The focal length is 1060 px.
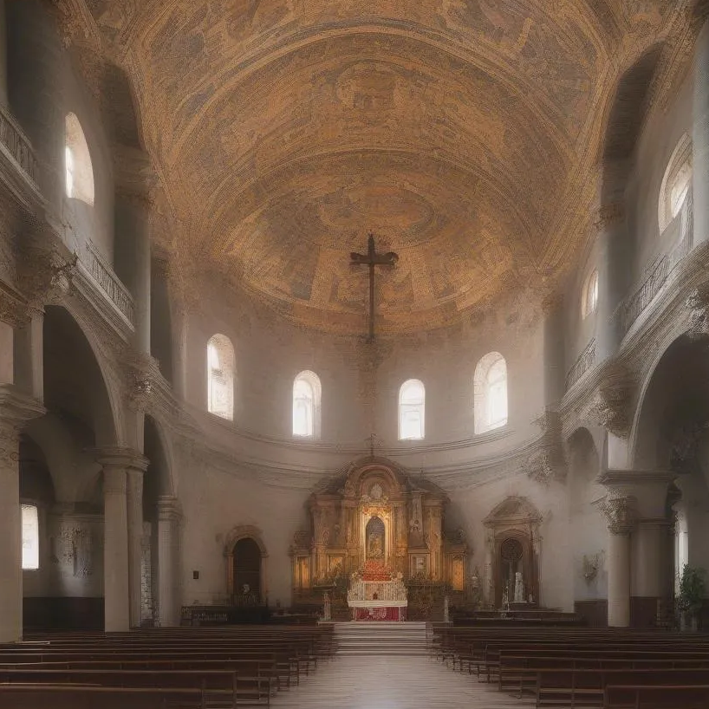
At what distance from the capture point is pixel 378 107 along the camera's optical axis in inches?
1443

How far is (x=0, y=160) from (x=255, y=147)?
1900 centimetres

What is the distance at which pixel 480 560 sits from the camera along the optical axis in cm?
4126

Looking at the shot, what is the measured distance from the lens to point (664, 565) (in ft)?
88.9

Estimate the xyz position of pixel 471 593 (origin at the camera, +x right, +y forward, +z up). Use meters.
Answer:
(4.48, 41.06, -9.16)

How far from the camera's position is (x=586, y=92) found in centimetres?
2854

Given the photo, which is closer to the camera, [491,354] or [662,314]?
[662,314]

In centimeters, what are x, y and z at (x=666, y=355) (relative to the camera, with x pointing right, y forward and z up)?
(680, 2305, -3)

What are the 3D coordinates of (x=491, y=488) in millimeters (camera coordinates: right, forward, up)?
(5290, 41012, -5150)

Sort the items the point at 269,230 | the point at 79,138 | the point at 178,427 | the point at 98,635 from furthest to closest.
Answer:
1. the point at 269,230
2. the point at 178,427
3. the point at 79,138
4. the point at 98,635

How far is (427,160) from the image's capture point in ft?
130

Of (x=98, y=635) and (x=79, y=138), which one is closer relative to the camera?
(x=98, y=635)

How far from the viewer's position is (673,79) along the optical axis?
24.2 m

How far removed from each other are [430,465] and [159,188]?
18585 mm

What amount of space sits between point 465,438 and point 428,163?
37.0ft

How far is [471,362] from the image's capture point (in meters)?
43.6

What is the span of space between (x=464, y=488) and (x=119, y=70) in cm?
2298

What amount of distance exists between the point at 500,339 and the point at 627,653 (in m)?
27.2

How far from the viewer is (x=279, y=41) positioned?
30.7 meters

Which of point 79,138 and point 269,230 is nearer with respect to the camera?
point 79,138

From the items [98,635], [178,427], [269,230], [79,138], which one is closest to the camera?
[98,635]

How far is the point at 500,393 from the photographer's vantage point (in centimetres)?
4239

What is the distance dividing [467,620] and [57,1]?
774 inches
